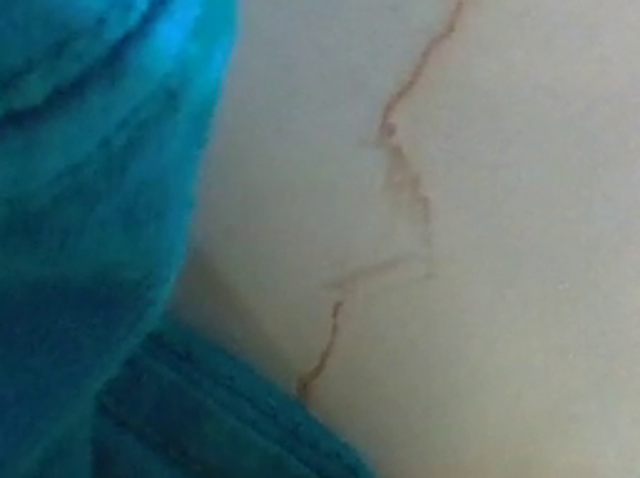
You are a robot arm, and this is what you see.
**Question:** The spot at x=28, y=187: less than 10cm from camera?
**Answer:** yes

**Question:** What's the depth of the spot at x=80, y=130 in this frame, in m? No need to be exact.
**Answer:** Seen from the camera, the spot at x=80, y=130 lies at a depth of 0.07m.

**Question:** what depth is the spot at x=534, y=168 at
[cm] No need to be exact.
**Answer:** The z-distance from the camera to the spot at x=534, y=168 is 8cm.

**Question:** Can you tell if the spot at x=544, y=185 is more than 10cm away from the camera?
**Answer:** no

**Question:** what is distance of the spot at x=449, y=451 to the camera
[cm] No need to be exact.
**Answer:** The depth of the spot at x=449, y=451 is 9cm.

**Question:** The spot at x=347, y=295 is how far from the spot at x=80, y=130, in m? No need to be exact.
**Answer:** Taking depth into account, the spot at x=80, y=130 and the spot at x=347, y=295 are 0.03m apart.

